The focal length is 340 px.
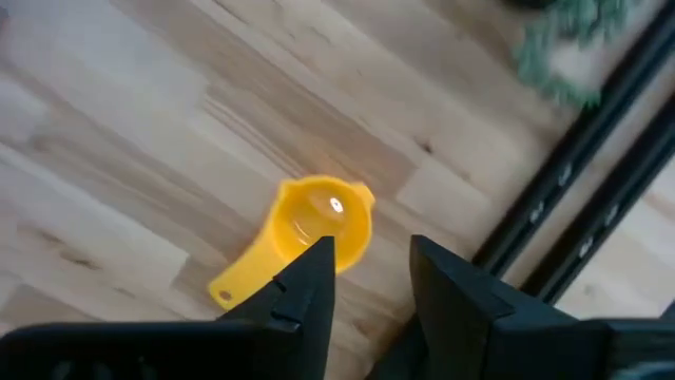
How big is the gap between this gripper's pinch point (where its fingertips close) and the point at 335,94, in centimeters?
18.3

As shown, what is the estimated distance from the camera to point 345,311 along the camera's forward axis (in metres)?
0.298

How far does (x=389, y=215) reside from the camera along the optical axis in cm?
28.6

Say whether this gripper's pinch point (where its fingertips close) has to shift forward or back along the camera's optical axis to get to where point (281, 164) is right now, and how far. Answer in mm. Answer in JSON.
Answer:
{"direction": "forward", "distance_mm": 163}

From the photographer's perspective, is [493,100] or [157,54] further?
[493,100]

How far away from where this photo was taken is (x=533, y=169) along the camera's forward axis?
0.942 feet

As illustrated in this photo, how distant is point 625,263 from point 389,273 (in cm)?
20.9

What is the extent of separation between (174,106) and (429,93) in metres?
0.197

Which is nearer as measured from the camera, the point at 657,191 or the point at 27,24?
the point at 27,24

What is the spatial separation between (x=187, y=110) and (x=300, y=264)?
22.3 cm

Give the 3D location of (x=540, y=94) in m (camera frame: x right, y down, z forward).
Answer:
(0.159, -0.078, 0.276)

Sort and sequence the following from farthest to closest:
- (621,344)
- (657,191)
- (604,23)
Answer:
(657,191) → (604,23) → (621,344)

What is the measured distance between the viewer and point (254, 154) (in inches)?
10.60

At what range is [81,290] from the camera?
278 millimetres

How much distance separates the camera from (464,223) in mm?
291

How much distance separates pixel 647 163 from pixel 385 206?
0.213 meters

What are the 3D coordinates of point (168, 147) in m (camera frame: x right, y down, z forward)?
(-0.137, -0.034, 0.264)

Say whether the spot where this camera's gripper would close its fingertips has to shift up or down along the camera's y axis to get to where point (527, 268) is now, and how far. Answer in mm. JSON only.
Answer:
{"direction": "down", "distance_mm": 48}

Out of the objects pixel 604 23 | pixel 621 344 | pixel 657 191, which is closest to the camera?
pixel 621 344

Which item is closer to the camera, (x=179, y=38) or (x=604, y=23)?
(x=604, y=23)

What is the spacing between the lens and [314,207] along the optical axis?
0.825 feet

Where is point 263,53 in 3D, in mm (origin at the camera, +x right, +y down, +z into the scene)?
(-61, -103, 256)

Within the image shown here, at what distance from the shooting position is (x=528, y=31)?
0.810 ft

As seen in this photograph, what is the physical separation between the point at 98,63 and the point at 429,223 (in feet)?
0.929

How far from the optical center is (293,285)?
2.81 inches

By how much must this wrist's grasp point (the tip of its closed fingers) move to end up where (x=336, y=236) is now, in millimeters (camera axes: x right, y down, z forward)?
(-16, 16, 145)

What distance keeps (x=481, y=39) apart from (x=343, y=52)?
10.9 cm
